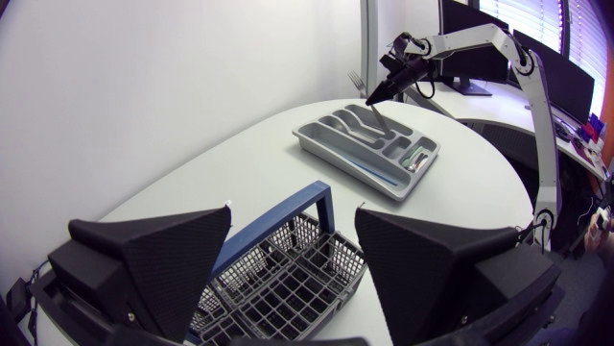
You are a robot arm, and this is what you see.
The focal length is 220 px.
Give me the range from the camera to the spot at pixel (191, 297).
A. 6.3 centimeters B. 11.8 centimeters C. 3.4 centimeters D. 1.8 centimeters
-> A
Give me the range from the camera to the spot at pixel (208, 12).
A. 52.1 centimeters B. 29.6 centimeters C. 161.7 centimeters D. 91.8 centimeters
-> A
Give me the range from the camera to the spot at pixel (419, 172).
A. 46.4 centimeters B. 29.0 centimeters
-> A
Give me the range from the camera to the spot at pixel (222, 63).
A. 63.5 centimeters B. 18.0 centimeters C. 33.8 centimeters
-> A
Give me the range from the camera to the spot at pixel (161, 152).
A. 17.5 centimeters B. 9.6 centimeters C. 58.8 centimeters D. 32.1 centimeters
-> C
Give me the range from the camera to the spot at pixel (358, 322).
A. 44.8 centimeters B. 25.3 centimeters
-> B
